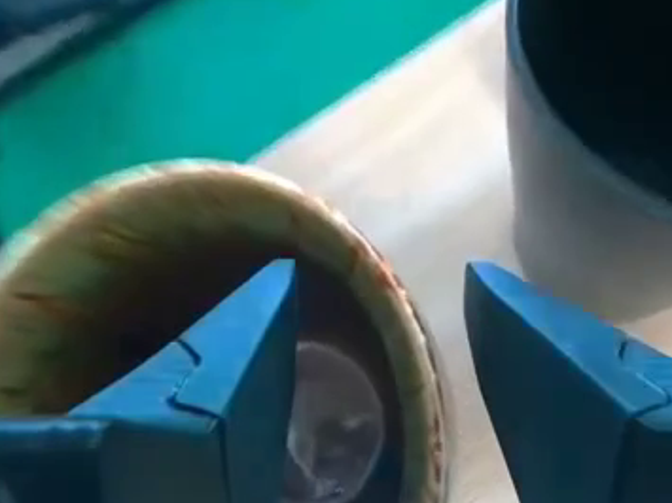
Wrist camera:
Input: Would you say the cup @ column 31, row 312 is left or right of the gripper?
Output: left
Input: What up/down adjustment of the end effector, in its own frame, centers it on the cup @ column 31, row 312? Roughly is fine.
Output: down by 14 millimetres
Input: How far is it, along the gripper's heading, from the fingertips to the cup @ column 31, row 312? Roughly is fine.
Output: 14 millimetres
